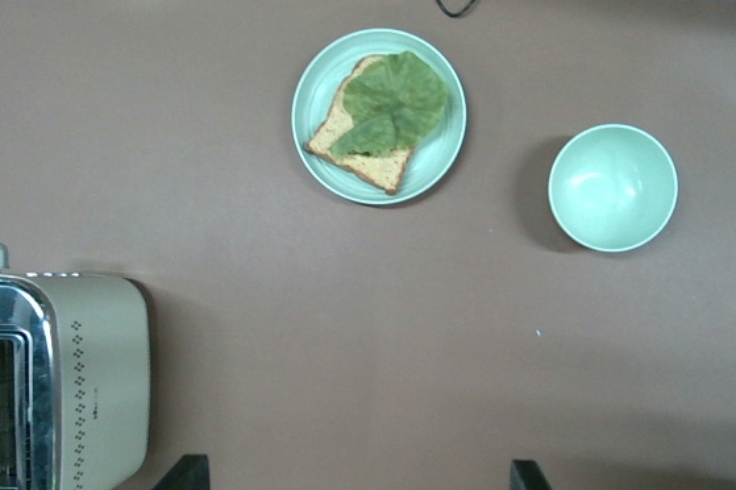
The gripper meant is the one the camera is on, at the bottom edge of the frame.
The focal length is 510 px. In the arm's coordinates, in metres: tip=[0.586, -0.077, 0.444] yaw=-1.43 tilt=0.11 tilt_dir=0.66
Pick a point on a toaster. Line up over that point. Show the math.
Toaster: at (46, 394)
Where the gripper would land: (405, 347)
Offset right in the image: about -0.317 m
Offset up in the image: about -0.020 m
Image right, in the arm's axes = (cos(yaw), sin(yaw)) = (cos(-1.43), sin(-1.43)) = (0.140, -0.990)
Image up, in the arm's axes = (-sin(yaw), cos(yaw)) = (0.990, 0.140)
Move = offset right * image right + offset up * image up = -0.317 * (0.140, -0.990) + (-0.020) * (0.990, 0.140) = (-0.064, 0.311) m
New position = tip + move = (0.586, -0.077) + (-0.064, 0.311) = (0.522, 0.234) m
Length of the move = sqrt((-0.064)^2 + 0.311^2) = 0.318 m
Lined up already (within 0.02 m)? 0.318 >= 0.02, so no
